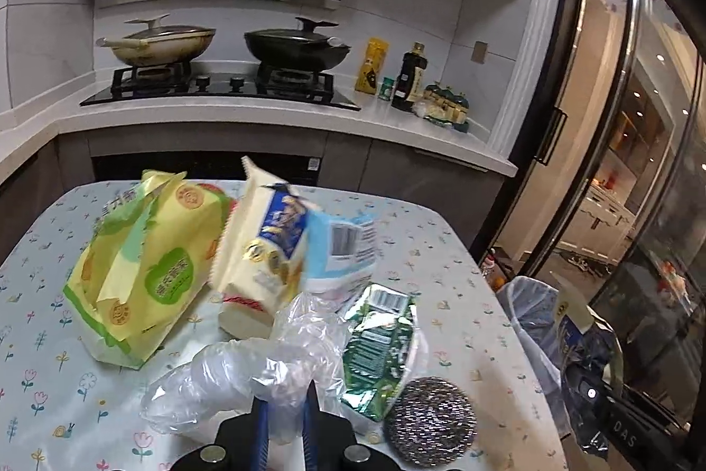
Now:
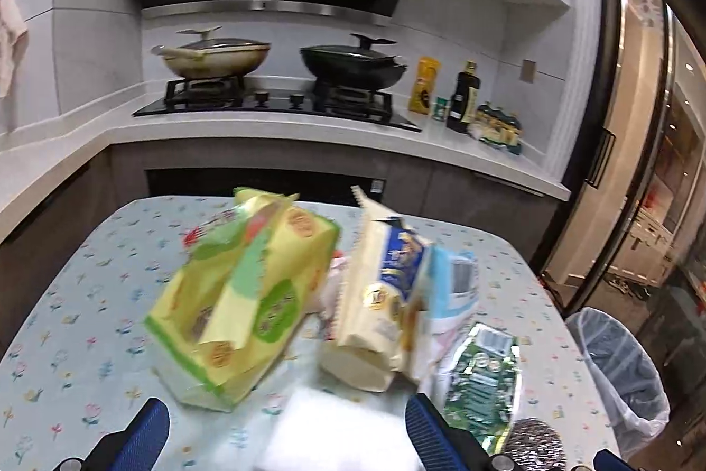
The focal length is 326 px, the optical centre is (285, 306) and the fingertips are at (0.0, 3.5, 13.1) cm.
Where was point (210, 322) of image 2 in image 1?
[104, 284]
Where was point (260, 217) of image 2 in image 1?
[154, 194]
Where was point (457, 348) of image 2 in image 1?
[350, 308]
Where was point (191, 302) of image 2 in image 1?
[102, 273]
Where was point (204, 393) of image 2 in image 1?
[108, 348]
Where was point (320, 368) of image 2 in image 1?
[220, 328]
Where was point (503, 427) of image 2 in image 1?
[394, 383]
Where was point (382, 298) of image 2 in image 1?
[260, 252]
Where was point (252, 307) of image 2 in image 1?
[135, 269]
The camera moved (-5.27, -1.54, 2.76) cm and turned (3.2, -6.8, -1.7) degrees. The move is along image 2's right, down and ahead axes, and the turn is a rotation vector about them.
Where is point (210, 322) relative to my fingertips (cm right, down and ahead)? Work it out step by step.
In image 1: (104, 284)
Lens distortion: too large to triangulate
Estimated depth ≈ 17.0 cm
Right of the camera = (x - centre x) × depth / focal length = (210 - 285) × 17.0 / 326 = -3.9 cm
Down from the camera = (y - centre y) × depth / focal length = (322 - 306) × 17.0 / 326 = 0.8 cm
From the fingertips = (right, down, depth) - fingertips = (-3.9, 0.8, 17.0) - (0.0, 3.5, 13.1) = (-3.9, -2.7, 3.9) cm
Would the fingertips close on that exact spot? no
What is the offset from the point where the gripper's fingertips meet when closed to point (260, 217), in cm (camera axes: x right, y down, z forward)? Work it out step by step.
In image 1: (154, 194)
Lens distortion: too large to triangulate
Estimated depth ≈ 20.5 cm
Right of the camera ≈ -1.6 cm
Down from the camera ≈ -5.8 cm
From the fingertips = (right, down, depth) - fingertips = (-1.6, -5.8, 20.5) - (0.0, 3.5, 13.1) = (-1.6, -9.3, 7.4) cm
Would the fingertips close on that exact spot? no
